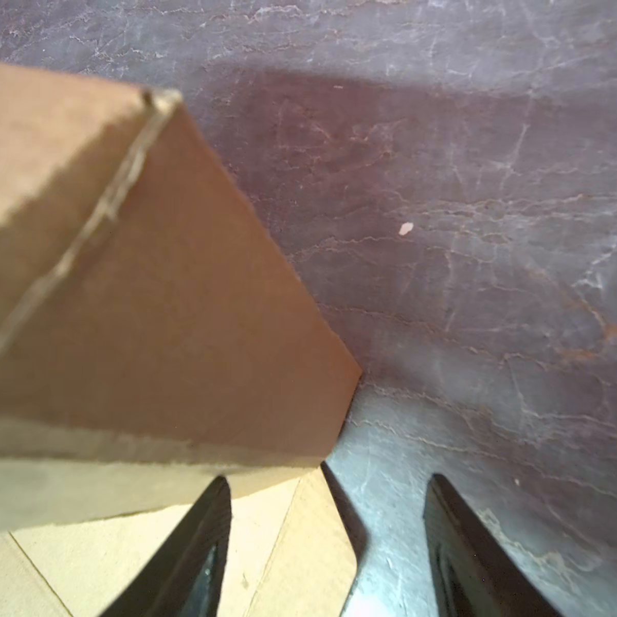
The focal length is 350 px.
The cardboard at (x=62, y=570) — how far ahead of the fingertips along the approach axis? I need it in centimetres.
5.2 centimetres
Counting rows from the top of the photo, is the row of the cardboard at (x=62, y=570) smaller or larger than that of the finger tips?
Larger
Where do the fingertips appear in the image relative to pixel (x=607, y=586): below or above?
Above
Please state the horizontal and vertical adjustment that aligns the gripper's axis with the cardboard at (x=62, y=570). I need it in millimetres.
Left: 147 millimetres / down: 132 millimetres
